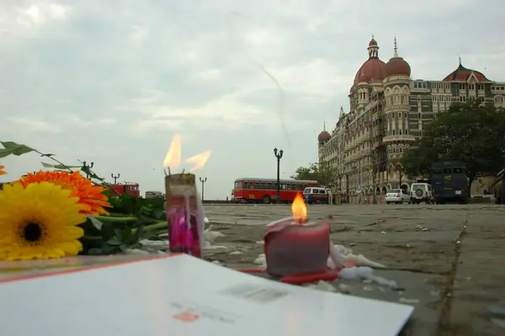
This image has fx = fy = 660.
The real-world width of the red candle holder near (298, 248) is close to 2.7 in.
The orange gerbera flower near (76, 187) and the tall candle with flame near (183, 202) are 4.9 in apart.
The longest visible dimension of the orange gerbera flower near (76, 187) is 3.9 in.
The object referred to as the tall candle with flame near (183, 202) is roughly 5.2 in long.
The width of the tall candle with flame near (183, 202) is 1.5 in.
